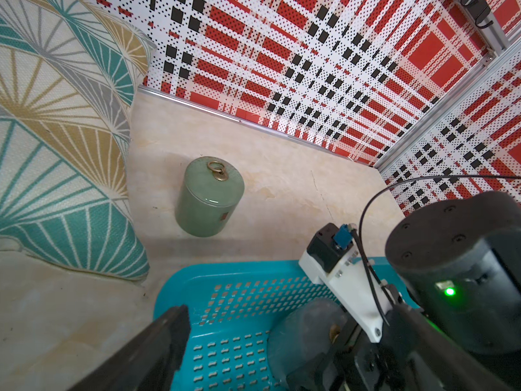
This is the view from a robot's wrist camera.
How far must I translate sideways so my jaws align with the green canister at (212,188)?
4 inches left

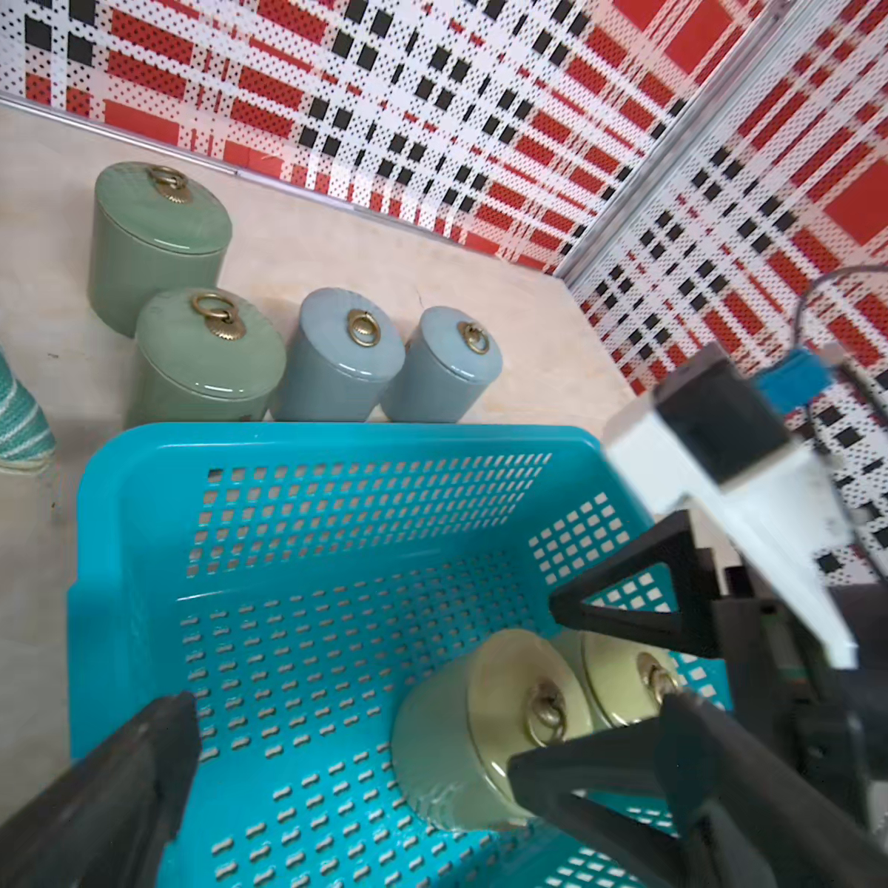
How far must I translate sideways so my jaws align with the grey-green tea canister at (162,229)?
6 inches left

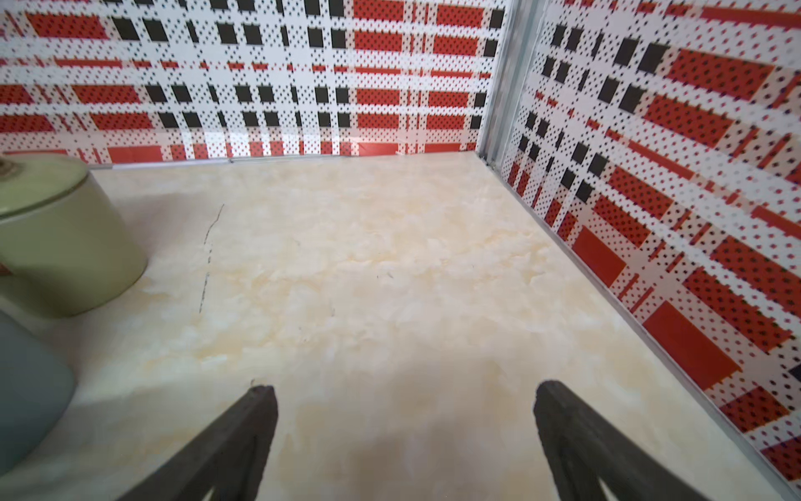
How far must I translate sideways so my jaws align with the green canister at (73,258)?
9 inches left

